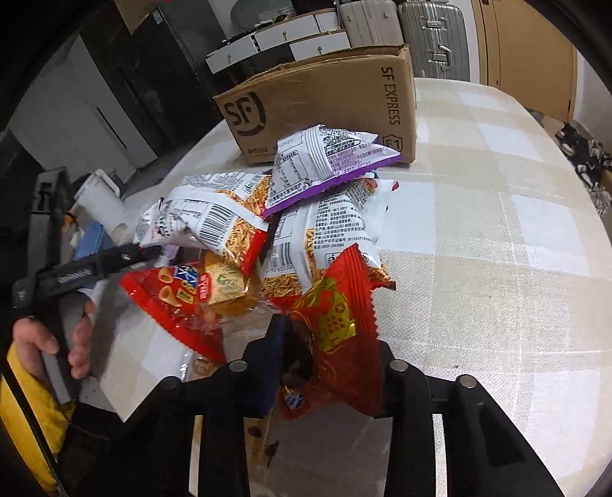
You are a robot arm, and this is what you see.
[request] Tell me how far into the scene point [425, 146] sits, measured from the camera. In cm, please. Roughly is fine. Reply in plain English.
[reply] 22 cm.
[request] Tell me how far into the scene point [380, 268] sits, measured from the camera. In cm, please. Roughly is fine. Reply in plain English.
[reply] 11 cm.
[request] Tell me how far into the scene point [257, 356] sits, measured from the camera. In cm, please. Roughly is fine. Reply in plain English.
[reply] 8 cm.
[request] Tell me how far into the scene point [184, 286] sits, measured from the camera. In cm, please. Roughly is fine. Reply in plain English.
[reply] 15 cm.
[request] Tell me how far into the scene point [316, 392] sits, measured from the camera. In cm, please. Roughly is fine. Reply in plain English.
[reply] 9 cm.
[request] Tell me how far into the scene point [200, 398] sits, measured from the camera. In cm, please. Roughly is fine. Reply in plain English.
[reply] 6 cm.
